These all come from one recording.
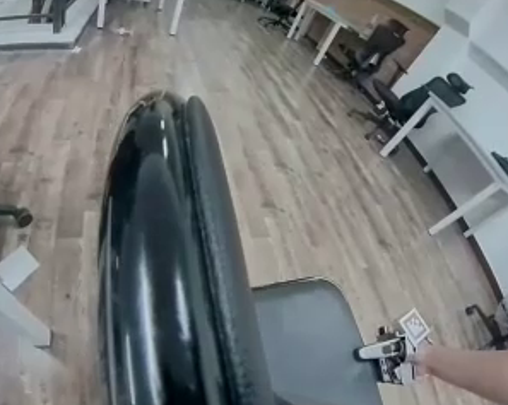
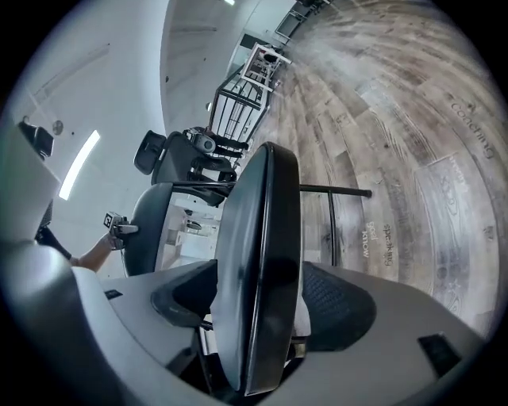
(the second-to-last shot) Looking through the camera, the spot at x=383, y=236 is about 1.66 metres away.
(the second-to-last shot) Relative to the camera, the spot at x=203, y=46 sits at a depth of 2.55 metres.
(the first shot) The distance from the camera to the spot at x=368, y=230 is 1.63 metres.
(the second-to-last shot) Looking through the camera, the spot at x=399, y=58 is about 3.34 metres away.
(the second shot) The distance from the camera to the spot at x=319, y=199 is 0.55 metres.
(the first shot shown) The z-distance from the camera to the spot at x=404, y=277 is 1.50 metres.
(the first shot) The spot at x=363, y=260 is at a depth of 1.42 metres.
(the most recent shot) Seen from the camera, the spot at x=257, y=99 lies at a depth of 2.19 metres.
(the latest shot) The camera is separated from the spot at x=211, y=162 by 1.08 metres.
